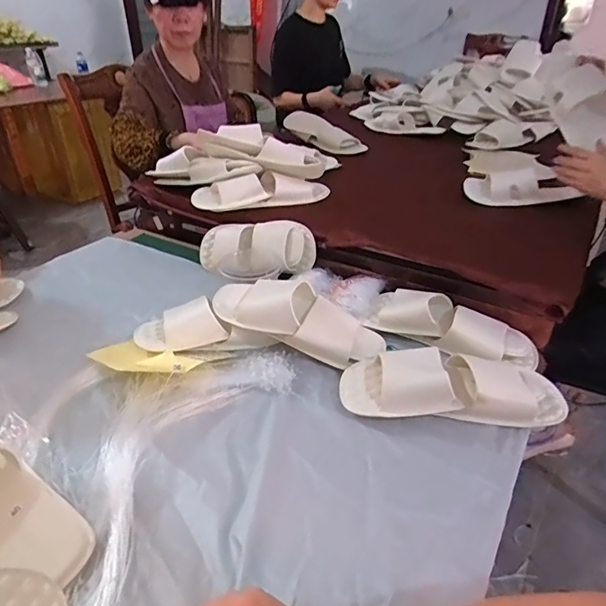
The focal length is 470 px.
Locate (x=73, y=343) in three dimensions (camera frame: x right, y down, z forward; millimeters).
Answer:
(-373, 66, 762)

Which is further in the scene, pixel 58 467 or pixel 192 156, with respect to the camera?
pixel 192 156

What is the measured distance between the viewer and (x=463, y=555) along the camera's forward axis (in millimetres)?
488

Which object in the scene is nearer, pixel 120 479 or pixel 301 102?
pixel 120 479

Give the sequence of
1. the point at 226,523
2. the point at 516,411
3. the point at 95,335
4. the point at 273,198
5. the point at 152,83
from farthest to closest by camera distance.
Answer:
the point at 152,83
the point at 273,198
the point at 95,335
the point at 516,411
the point at 226,523

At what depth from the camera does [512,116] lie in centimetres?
147.0

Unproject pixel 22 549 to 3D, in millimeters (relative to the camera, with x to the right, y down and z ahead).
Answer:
(-276, 242, 460)

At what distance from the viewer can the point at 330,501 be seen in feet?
1.771

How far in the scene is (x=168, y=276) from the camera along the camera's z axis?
38.10 inches

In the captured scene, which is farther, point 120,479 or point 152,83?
point 152,83

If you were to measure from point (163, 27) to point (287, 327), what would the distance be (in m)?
1.079

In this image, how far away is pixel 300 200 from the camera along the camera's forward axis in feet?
3.380

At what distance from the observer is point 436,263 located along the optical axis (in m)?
0.798

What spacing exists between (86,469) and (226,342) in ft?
0.883

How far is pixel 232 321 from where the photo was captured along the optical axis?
2.336 ft

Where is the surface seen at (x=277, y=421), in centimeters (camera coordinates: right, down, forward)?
(-3.4, 16.0, 62.9)

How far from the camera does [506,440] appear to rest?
0.611 m

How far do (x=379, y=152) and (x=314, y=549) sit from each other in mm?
1075

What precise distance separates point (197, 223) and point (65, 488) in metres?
0.678

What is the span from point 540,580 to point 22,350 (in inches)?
47.98

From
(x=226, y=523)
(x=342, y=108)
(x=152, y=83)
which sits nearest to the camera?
(x=226, y=523)

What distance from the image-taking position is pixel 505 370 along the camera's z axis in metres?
0.676

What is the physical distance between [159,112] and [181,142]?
0.260m
